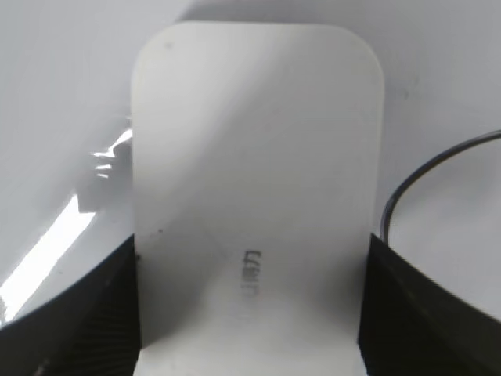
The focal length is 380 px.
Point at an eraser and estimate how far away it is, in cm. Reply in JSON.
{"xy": [258, 172], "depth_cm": 10.1}
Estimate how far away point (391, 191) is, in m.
0.145
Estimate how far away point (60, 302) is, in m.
0.079
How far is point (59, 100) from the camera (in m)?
0.127
